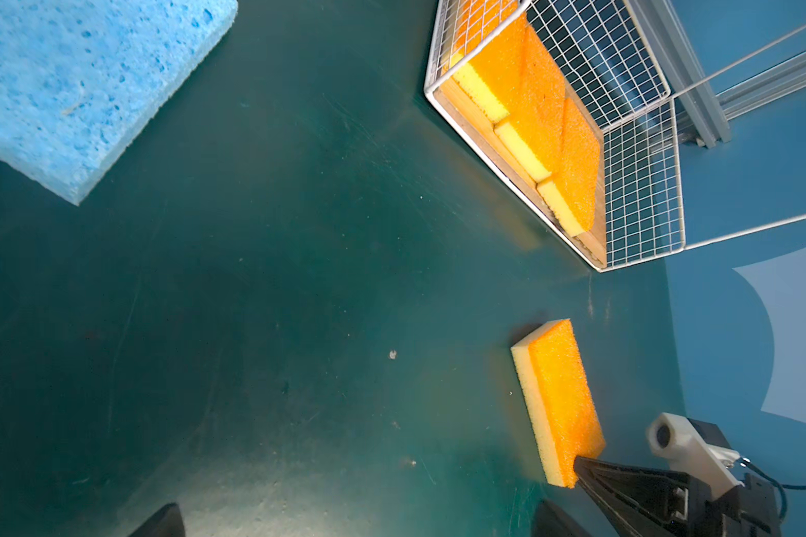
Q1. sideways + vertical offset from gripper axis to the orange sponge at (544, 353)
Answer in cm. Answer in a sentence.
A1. Move the gripper 14.7 cm right and 6.9 cm down.

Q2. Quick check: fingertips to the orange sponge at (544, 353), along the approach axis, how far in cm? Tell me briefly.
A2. About 16.3 cm along the axis.

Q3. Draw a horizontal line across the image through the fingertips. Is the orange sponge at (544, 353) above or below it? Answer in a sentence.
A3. The orange sponge at (544, 353) appears above the fingertips in the image.

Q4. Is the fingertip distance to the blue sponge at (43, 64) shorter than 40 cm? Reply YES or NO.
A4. YES

